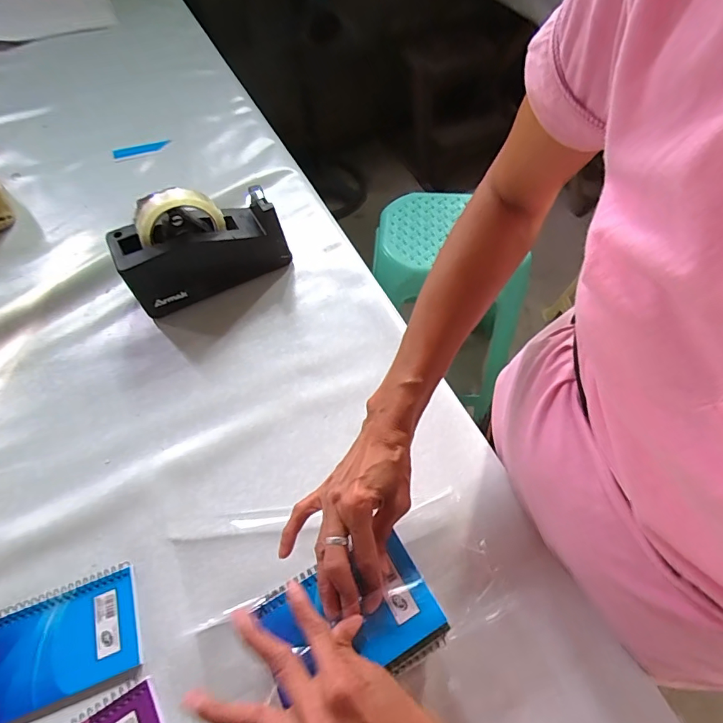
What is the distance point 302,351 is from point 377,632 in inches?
12.46

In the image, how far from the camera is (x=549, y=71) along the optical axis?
24.7 cm

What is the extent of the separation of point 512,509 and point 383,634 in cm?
17.3

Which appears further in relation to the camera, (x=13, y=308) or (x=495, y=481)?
(x=13, y=308)

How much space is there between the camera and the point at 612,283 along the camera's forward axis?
0.202 m

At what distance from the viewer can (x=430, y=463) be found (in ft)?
1.497

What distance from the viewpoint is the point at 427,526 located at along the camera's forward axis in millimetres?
424

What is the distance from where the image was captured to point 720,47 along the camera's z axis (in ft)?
0.481

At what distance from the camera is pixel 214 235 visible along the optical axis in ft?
1.762

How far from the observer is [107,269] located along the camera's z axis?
0.604m

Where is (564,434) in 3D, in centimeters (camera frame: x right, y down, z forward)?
(15.1, 5.5, 32.8)

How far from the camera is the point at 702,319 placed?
172mm

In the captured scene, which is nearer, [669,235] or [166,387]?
[669,235]

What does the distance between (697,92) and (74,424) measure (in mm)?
580

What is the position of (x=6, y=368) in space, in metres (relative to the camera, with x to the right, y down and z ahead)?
(-0.432, 0.009, 0.536)

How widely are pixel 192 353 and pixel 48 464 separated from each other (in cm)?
18.9

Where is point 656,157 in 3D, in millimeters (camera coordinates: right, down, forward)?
(118, -81, 176)

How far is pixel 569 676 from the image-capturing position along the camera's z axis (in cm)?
35.9

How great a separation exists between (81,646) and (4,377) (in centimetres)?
33.1

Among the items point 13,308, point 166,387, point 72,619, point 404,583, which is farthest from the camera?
point 13,308

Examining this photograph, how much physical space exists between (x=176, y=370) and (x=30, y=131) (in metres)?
0.677

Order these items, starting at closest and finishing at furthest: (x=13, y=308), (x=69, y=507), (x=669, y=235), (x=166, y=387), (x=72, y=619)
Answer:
(x=669, y=235), (x=72, y=619), (x=69, y=507), (x=166, y=387), (x=13, y=308)

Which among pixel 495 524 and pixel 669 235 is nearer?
pixel 669 235
